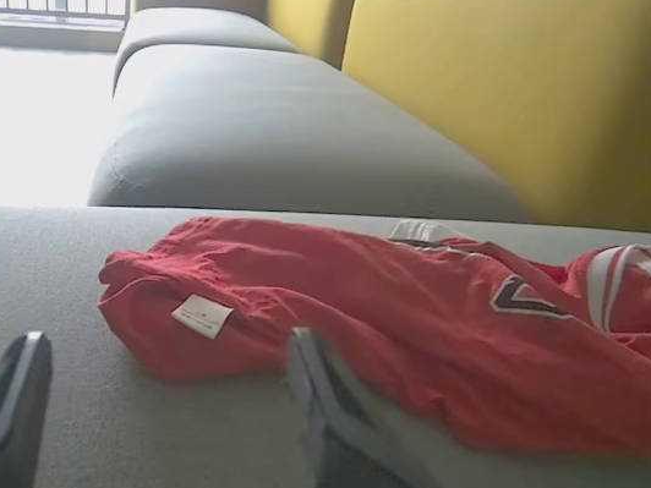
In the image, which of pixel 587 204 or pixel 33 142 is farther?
pixel 33 142

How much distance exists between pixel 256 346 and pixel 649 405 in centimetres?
17.9

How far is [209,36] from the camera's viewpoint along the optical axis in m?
1.853

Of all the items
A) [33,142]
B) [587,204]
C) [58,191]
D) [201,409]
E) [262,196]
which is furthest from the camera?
[33,142]

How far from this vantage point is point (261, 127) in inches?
34.44

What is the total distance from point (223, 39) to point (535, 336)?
1692 mm

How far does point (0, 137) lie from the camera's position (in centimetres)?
187.4

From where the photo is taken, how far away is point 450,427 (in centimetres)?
31.2

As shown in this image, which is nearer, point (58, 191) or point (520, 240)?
point (520, 240)

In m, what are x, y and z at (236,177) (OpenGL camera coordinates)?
(-0.107, 0.081, -0.736)

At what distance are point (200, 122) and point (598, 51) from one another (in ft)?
1.633

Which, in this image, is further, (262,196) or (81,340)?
(262,196)

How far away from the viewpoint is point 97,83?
278.8cm

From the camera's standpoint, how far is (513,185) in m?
0.951

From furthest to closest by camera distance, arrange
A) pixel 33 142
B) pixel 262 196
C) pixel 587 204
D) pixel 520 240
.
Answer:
pixel 33 142 > pixel 587 204 > pixel 262 196 > pixel 520 240

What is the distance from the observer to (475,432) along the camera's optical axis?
1.000 feet

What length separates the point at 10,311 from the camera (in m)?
0.328

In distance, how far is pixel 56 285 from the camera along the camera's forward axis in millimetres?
364

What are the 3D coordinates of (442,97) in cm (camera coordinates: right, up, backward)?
(20.0, 26.1, -118.9)

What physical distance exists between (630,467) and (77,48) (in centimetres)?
384.2

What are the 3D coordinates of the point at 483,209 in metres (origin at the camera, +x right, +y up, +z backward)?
(0.192, 0.041, -0.834)

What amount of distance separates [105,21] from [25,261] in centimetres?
381.7

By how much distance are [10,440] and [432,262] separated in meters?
0.315
